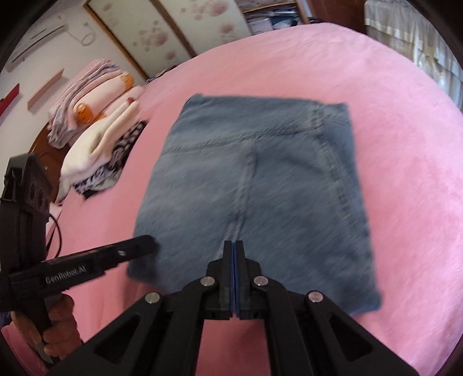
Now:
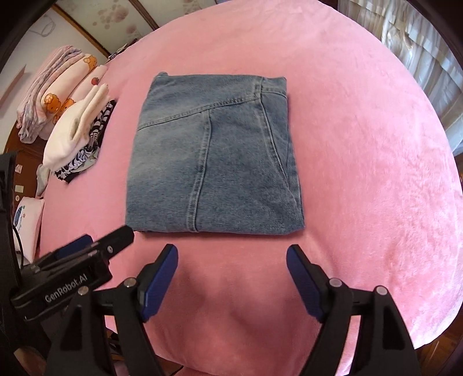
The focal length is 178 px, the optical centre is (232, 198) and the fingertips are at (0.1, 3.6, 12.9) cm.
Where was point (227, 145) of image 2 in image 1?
[275, 189]
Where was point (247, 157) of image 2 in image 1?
[304, 208]
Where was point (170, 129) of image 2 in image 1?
[200, 159]
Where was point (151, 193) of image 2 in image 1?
[162, 241]
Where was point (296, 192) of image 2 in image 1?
[369, 260]
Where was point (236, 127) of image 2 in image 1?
[289, 164]
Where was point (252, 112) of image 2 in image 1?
[312, 146]
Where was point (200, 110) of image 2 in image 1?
[240, 138]
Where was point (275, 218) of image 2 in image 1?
[340, 299]
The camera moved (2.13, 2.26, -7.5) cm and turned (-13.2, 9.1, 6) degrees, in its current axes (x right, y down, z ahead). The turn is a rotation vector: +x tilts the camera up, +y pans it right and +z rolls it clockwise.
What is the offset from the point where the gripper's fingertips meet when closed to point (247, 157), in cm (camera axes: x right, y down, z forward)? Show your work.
Match in image 1: (304, 208)
Lens distortion: too large to triangulate
Depth by eye: about 24.1 cm
Right of the camera: about 2.1 cm
Down from the camera: about -5.7 cm
From the fingertips = (right, down, depth) - fingertips = (2.1, -5.7, 24.1) - (0.1, 3.6, 12.9) = (2.0, -9.3, 11.2) cm
Between the fingers? no
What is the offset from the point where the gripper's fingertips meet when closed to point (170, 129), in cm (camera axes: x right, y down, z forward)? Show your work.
Match in image 1: (200, 159)
Lens distortion: too large to triangulate
Depth by eye: about 28.4 cm
Right of the camera: about -10.8 cm
Down from the camera: about -12.2 cm
From the fingertips = (right, down, depth) - fingertips = (-10.8, -12.2, 28.4) - (0.1, 3.6, 12.9) = (-10.9, -15.8, 15.5) cm
Between the fingers? no
